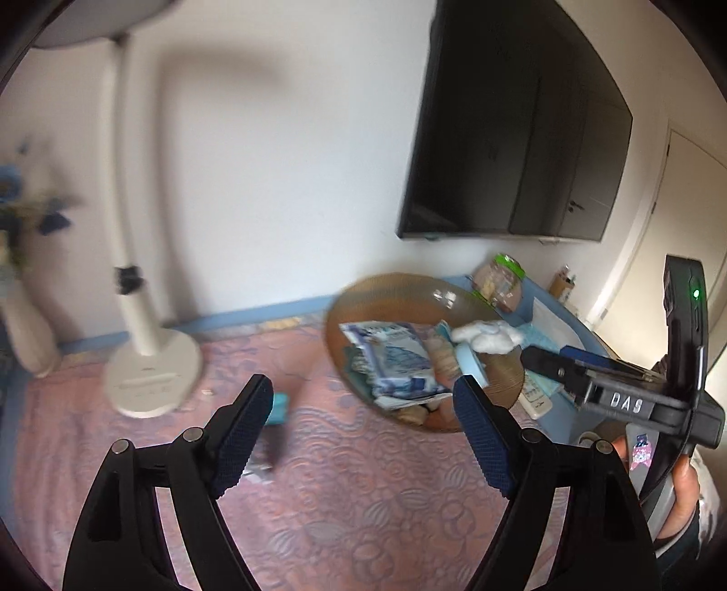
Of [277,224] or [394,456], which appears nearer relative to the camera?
[394,456]

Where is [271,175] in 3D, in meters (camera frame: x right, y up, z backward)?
(-0.122, 0.176, -0.342)

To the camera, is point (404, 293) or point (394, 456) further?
point (404, 293)

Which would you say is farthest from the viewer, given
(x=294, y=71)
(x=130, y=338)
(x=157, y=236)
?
(x=130, y=338)

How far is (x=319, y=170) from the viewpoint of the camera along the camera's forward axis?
36.7cm

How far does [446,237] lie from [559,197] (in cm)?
35.5

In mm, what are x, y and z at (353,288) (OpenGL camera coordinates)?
(-9, 22, -396)

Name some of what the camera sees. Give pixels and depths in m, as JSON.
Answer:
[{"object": "pouch", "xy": [395, 358], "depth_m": 0.286}, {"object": "basket", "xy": [411, 291], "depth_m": 0.445}, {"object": "plush toy", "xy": [489, 336], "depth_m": 0.332}, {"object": "worktop", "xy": [363, 500], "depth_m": 0.232}, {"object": "screen", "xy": [513, 136], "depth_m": 0.337}]

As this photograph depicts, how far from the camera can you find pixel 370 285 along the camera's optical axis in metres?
0.417

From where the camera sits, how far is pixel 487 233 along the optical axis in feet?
1.459

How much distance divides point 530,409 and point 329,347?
0.305m

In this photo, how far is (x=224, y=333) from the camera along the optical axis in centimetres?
39.4

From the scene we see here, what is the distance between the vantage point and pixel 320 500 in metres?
0.226

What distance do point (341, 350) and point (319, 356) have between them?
0.076m

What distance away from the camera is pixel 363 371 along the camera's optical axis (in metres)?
0.283

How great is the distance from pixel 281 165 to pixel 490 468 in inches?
15.42

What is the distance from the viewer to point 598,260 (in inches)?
46.63

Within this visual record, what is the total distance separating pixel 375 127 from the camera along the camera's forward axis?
35.6 cm
